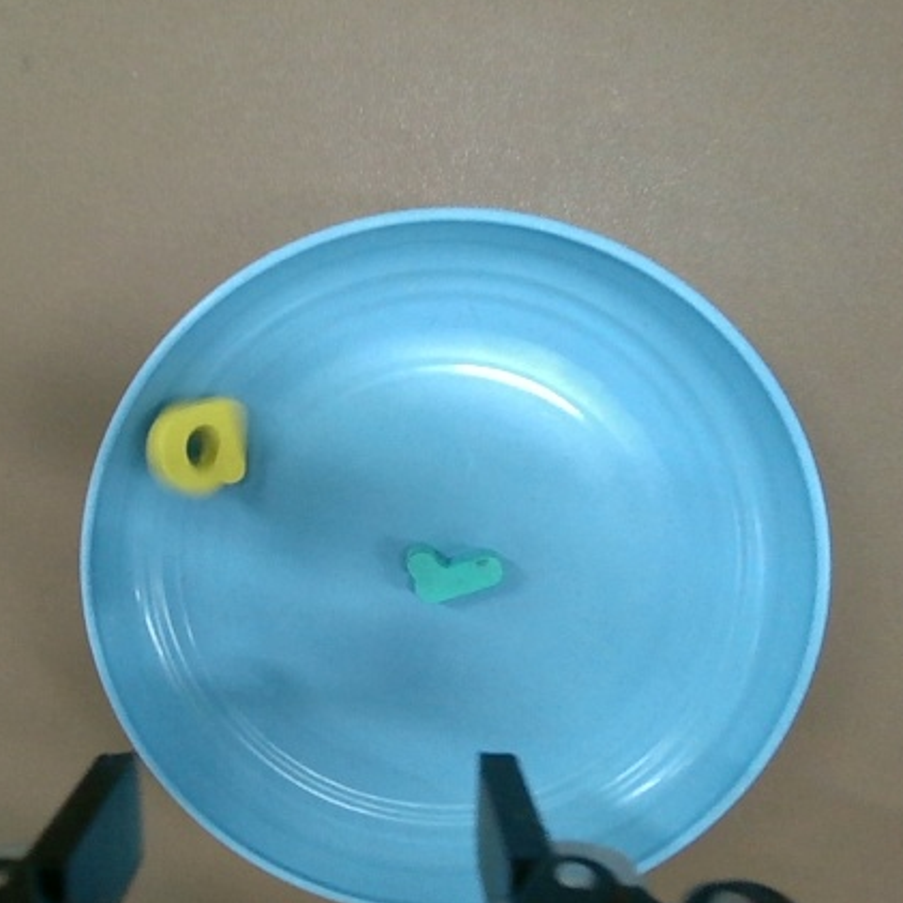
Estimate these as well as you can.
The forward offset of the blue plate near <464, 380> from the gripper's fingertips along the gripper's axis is 73 mm.
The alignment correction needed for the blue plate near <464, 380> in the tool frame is 39 mm right and 82 mm up.
